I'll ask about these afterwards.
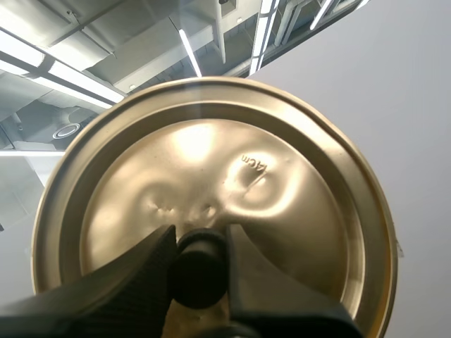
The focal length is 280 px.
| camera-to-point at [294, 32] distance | 3.9 meters |
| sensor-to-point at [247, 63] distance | 4.0 meters |
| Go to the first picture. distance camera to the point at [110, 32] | 2.6 meters |
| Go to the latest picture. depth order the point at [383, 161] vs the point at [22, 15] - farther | The point at [22, 15] |
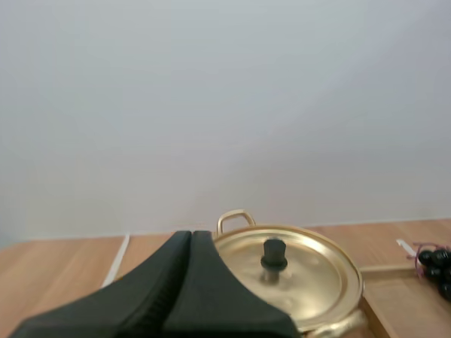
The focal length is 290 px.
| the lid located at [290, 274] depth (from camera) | 0.3 meters |
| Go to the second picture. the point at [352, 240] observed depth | 0.5 meters |
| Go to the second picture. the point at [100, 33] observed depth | 0.4 meters |
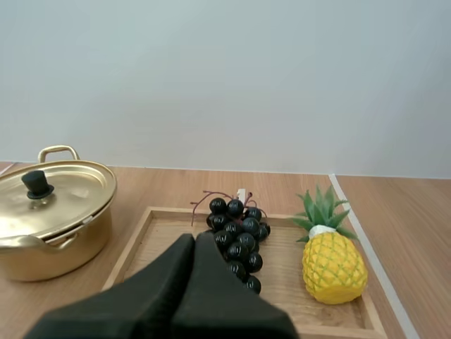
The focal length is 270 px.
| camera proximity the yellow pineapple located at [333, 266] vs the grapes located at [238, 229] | The yellow pineapple |
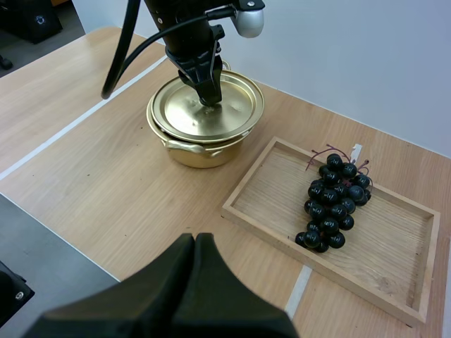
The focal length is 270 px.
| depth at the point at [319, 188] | 0.4 meters |
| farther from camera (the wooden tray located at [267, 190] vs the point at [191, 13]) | The wooden tray located at [267, 190] |
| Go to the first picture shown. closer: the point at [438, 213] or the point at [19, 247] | The point at [438, 213] |
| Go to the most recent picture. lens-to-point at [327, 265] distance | 0.3 meters |
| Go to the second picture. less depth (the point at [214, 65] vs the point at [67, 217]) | The point at [214, 65] |
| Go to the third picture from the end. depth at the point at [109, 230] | 0.5 meters |
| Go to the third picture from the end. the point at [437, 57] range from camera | 0.4 meters |
